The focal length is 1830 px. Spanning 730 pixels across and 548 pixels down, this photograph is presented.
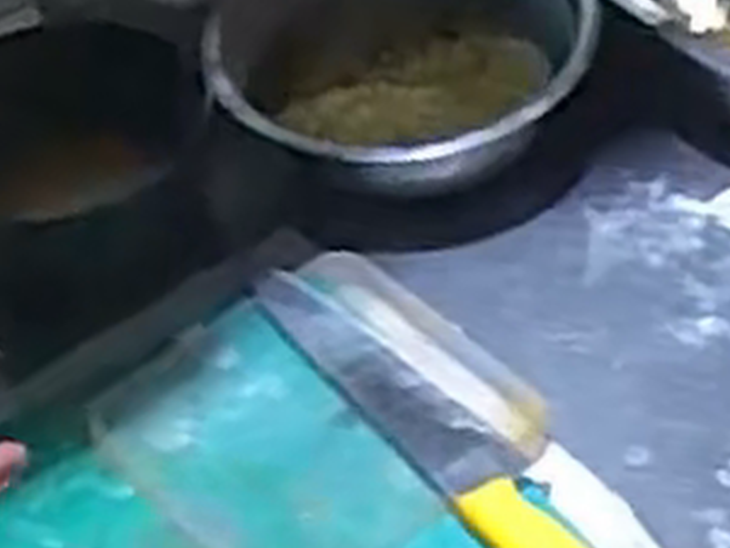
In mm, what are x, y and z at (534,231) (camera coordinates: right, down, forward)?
(84, -21, 907)

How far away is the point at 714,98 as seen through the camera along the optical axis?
0.930m

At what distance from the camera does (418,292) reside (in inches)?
34.46

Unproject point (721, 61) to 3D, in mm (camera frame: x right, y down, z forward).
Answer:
(182, -108, 926)

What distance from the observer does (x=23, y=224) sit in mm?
903

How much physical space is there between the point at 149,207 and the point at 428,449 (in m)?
0.203

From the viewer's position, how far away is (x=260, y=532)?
768mm

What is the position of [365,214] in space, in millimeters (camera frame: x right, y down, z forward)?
(0, -30, 920)

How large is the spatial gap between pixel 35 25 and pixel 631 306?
35.9cm

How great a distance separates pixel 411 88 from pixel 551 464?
26.0 centimetres

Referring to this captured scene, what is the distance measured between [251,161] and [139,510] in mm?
216

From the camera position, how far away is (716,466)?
797mm

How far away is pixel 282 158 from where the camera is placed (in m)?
0.931

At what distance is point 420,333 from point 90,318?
0.165 meters

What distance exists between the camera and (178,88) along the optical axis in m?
0.941

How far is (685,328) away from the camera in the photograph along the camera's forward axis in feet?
2.835

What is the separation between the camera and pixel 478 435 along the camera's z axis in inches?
31.58

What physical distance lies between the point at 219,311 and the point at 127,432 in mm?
85
